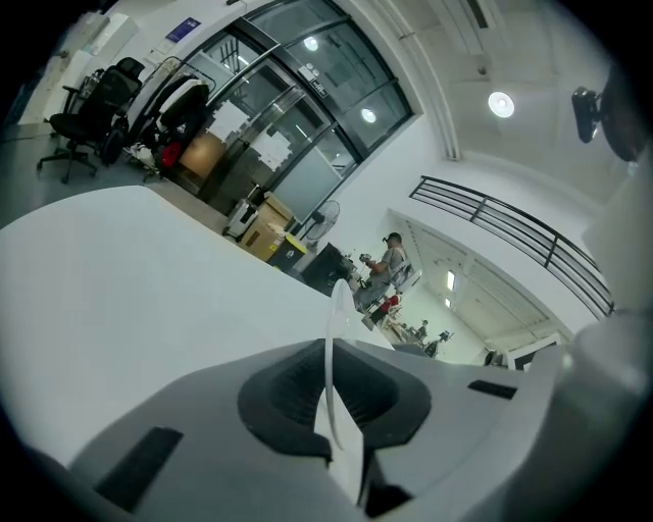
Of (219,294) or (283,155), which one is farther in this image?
(283,155)

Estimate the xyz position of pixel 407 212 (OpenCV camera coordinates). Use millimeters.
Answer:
(1730, -1107, 2965)

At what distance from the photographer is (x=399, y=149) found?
2.60m

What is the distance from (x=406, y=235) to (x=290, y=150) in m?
3.60

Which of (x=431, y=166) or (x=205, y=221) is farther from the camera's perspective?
(x=431, y=166)

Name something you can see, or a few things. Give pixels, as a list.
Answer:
- clear plate (332, 310)

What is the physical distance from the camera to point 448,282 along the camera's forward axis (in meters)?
3.48

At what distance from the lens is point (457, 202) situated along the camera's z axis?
244.8cm

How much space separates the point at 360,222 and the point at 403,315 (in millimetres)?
4519

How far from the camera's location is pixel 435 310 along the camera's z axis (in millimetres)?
5018

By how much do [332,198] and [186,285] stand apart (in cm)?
296.4

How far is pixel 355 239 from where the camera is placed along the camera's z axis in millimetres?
3364

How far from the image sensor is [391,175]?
2.87m

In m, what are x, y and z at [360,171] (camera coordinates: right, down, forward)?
(0.652, -1.759, 2.624)

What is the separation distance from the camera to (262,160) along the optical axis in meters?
2.11

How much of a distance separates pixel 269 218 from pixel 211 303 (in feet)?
7.30

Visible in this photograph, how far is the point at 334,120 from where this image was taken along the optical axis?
2.13 meters

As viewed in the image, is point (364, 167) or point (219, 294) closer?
point (219, 294)
